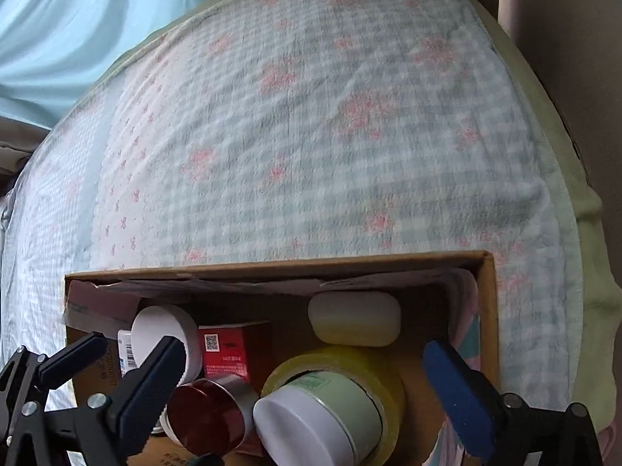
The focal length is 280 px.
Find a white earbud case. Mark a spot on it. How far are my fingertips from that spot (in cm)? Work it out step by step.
Where the fingertips would meet: pixel (304, 338), depth ≈ 12.9 cm
White earbud case: pixel (355, 317), depth ≈ 16.7 cm
Forward = object depth - fingertip depth = 16.7 - 12.9 = 3.8 cm
Right of the fingertips ≈ 3.1 cm
Down from the fingertips ≈ -0.2 cm
Distance = sqrt(forward^2 + right^2 + down^2) = sqrt(3.8^2 + 3.1^2 + (-0.2)^2) = 4.9 cm
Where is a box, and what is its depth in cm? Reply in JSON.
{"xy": [488, 304], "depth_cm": 8.3}
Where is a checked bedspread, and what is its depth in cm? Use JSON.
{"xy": [302, 130], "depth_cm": 23.2}
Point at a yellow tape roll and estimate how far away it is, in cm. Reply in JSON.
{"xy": [392, 399], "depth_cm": 14.0}
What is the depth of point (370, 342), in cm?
17.1
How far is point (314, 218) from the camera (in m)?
0.217
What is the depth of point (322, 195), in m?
0.217
